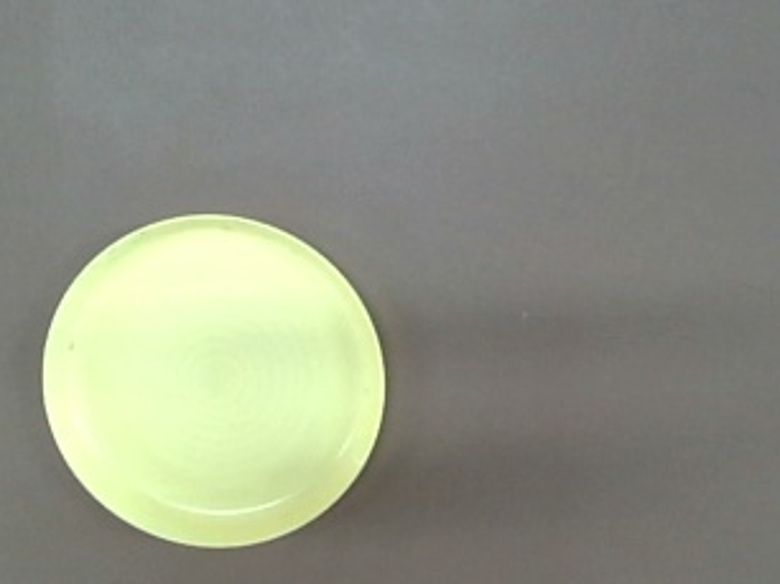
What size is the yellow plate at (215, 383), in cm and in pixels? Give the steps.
True size ~ 18.7 cm
Opposite edges: (42, 381), (386, 381)
Size in the image = 386 - 42 = 344 px
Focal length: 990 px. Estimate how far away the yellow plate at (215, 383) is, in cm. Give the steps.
Distance = focal length * true size / size in the image = 990 * 18.7 / 344 = 53.8 cm
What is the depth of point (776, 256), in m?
0.538
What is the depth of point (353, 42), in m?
0.518
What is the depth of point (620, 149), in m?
0.528
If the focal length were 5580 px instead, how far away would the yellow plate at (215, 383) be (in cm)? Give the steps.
Distance = focal length * true size / size in the image = 5580 * 18.7 / 344 = 303.3 cm
